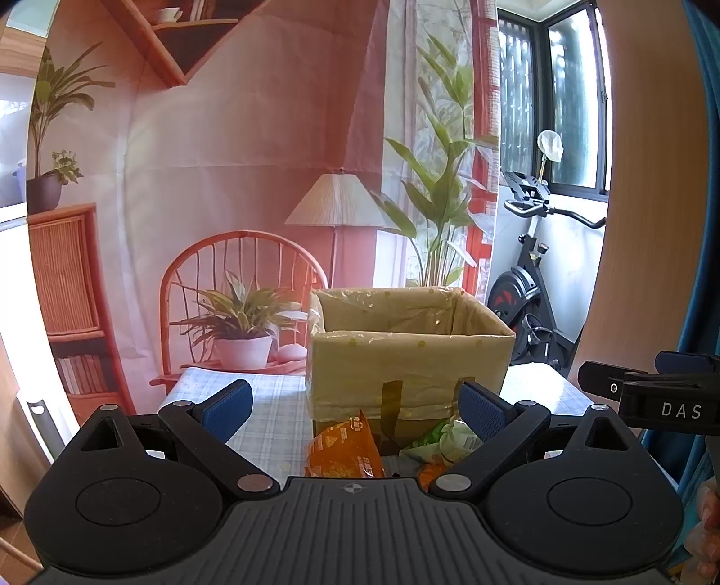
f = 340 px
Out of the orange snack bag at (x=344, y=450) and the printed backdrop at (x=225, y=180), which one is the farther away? The printed backdrop.
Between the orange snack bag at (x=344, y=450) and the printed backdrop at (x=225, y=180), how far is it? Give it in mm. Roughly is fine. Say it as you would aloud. Five hundred fifty-six millimetres.
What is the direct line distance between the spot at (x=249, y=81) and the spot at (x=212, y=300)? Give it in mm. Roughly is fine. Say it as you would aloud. Four hundred eighty-four millimetres.
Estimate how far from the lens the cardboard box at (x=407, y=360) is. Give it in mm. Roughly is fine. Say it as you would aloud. Four hundred thirty-six millimetres.
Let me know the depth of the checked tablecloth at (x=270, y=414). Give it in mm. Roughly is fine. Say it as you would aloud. Five hundred eighty-nine millimetres.
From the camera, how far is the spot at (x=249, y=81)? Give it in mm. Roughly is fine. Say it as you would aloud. Five hundred sixty-seven millimetres.
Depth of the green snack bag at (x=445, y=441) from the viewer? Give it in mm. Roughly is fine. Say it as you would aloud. Three hundred eighty-three millimetres.
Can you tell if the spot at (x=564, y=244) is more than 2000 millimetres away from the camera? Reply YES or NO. NO.
